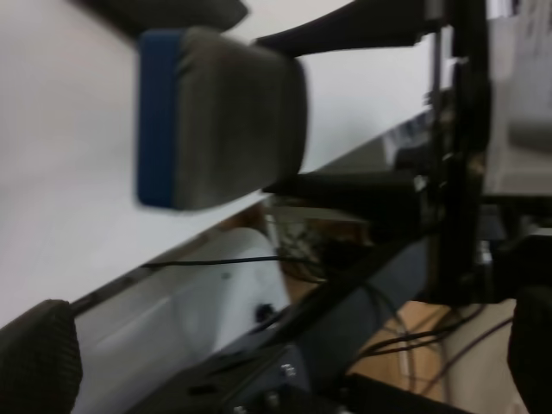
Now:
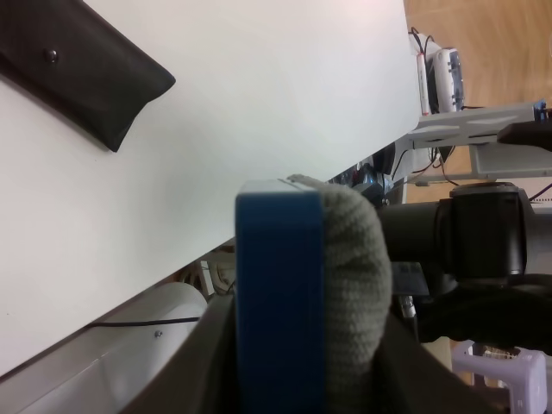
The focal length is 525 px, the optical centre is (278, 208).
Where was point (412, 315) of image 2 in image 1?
[484, 261]
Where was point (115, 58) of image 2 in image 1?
out of view
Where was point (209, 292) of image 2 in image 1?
[275, 244]
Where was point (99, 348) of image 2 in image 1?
[171, 287]
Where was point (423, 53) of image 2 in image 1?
out of view
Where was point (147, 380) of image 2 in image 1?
[216, 319]
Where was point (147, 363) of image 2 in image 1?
[217, 303]
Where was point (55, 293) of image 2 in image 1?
[130, 223]
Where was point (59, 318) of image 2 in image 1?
[135, 247]
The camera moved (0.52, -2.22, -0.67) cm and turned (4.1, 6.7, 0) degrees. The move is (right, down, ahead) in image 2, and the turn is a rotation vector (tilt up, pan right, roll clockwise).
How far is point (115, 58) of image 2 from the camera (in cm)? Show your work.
In image 1: out of view, so can't triangulate
Estimated depth ≈ 36.2 cm
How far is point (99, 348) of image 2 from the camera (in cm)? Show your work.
In image 1: (171, 287)
Lens distortion: small
Without the rotation = (171, 287) rotated by (-4.1, -6.7, 0) degrees = (103, 329)
Disparity in y = 329 - 348 = -19 px
Pixels from centre = 329 - 208 = 121 px
Depth = (focal length × move down - pixels from centre × move ahead) / disparity = (525 × (-2.22) - 121 × (-0.67)) / (-19) = (-1165.5 - (-81.07)) / (-19) = -1084.43 / (-19) = 57.1 cm
